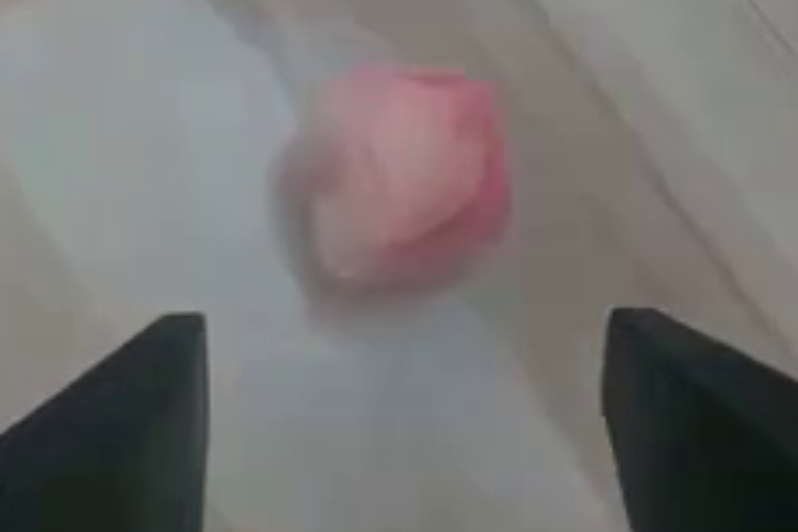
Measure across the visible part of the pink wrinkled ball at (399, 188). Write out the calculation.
Real size ≈ 2.9 cm
Edge pixels: (399, 68), (399, 288)
Apparent size = 288 - 68 = 220 px
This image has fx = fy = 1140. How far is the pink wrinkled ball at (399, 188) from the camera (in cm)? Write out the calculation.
Depth = focal length · real size / apparent size = 1140 · 2.9 / 220 = 15.0 cm
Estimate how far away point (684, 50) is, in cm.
17.4
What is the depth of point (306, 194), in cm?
16.1
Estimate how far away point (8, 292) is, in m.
0.153
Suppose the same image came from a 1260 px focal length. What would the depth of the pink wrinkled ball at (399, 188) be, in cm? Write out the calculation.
Depth = focal length · real size / apparent size = 1260 · 2.9 / 220 = 16.6 cm
